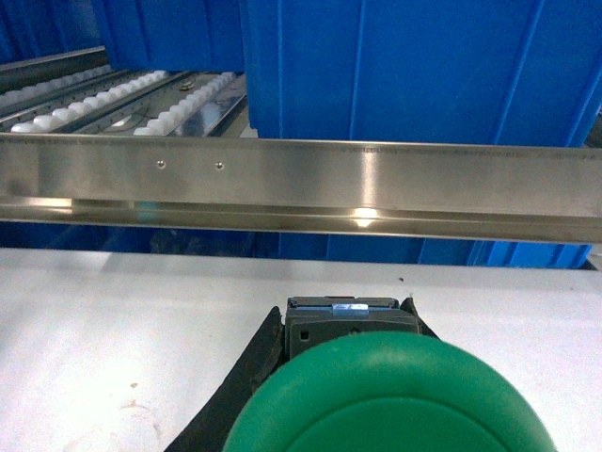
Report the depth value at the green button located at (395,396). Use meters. 0.072 meters
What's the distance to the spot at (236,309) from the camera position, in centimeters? 41.7 centimeters
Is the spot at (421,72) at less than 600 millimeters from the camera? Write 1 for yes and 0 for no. 1
